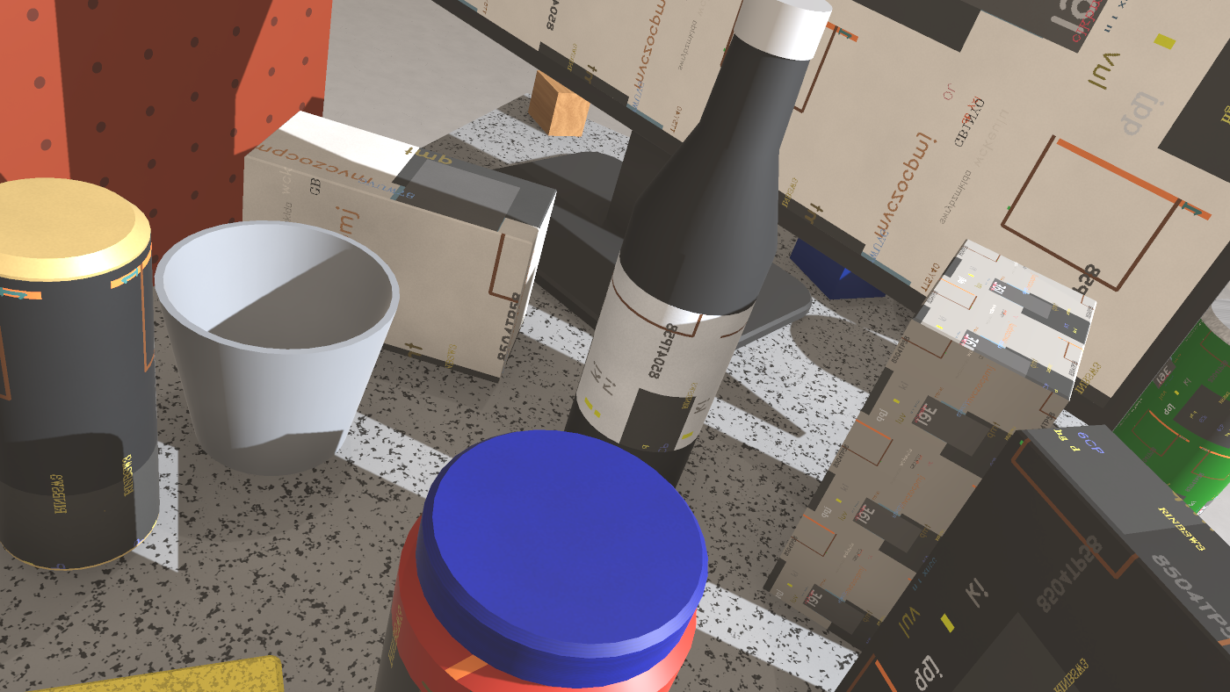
The camera sees the monitor at (927, 152) at a depth of 17.9 in.
The block at (557, 107) is at a depth of 28.4 in.
From the cup at (274, 309) to the surface at (364, 374) it is 2.8 in.
Of the bottle at (698, 249) and the cup at (274, 309), the one sitting further away is the cup.
The depth gap between the surface at (83, 299) and the farther surface at (233, 480) is 4.6 in.
